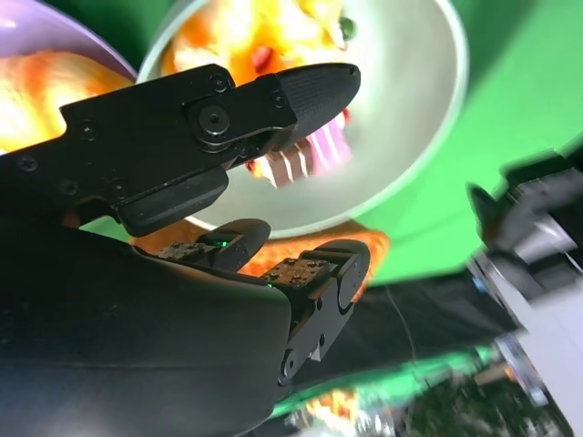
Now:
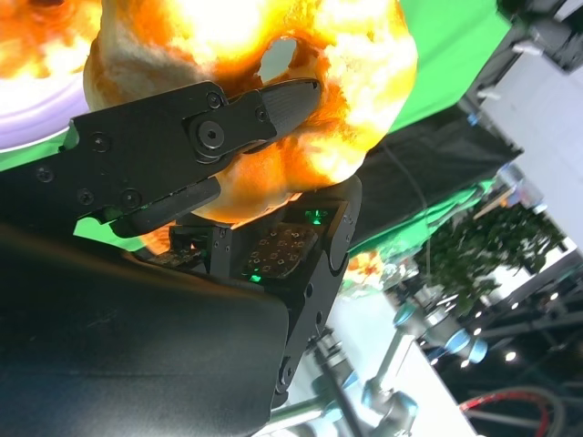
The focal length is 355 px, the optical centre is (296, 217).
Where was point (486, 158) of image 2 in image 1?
[487, 325]
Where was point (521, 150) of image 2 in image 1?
[523, 327]
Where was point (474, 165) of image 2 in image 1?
[472, 328]
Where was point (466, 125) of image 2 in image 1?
[472, 287]
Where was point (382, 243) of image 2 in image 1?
[362, 385]
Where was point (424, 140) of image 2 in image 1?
[427, 290]
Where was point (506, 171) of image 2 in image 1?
[504, 344]
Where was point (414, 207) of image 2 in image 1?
[403, 354]
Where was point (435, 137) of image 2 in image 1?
[438, 290]
